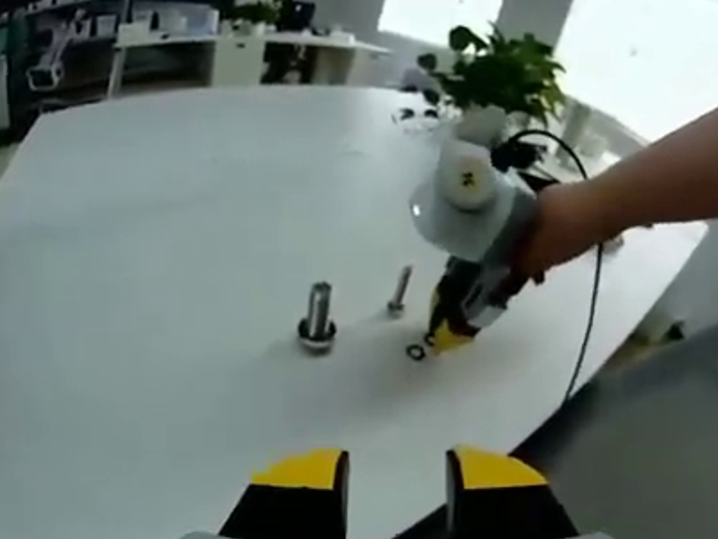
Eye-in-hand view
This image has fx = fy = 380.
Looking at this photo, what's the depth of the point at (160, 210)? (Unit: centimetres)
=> roughly 47.8 centimetres
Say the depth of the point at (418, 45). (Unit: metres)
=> roughly 3.728 metres
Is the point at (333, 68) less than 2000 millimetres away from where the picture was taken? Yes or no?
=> no
